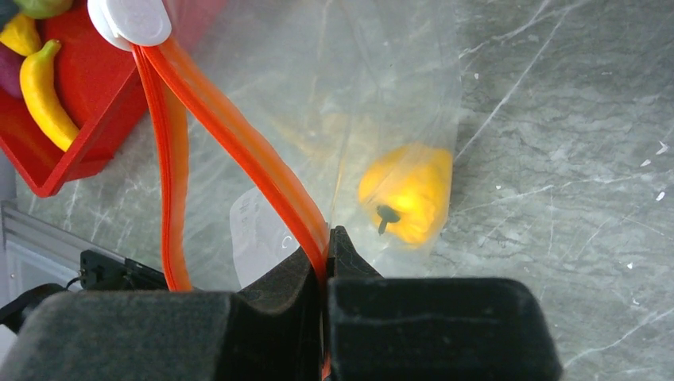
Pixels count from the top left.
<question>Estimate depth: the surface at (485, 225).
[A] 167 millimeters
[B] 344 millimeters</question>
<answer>[B] 344 millimeters</answer>
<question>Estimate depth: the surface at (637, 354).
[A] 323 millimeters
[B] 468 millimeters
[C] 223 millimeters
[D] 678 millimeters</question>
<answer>[A] 323 millimeters</answer>
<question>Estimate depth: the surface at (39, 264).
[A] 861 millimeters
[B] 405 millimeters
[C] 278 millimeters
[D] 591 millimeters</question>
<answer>[D] 591 millimeters</answer>
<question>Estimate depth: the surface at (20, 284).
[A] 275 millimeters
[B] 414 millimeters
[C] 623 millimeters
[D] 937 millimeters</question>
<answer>[C] 623 millimeters</answer>
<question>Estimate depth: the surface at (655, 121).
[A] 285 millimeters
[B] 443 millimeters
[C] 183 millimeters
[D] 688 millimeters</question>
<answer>[A] 285 millimeters</answer>
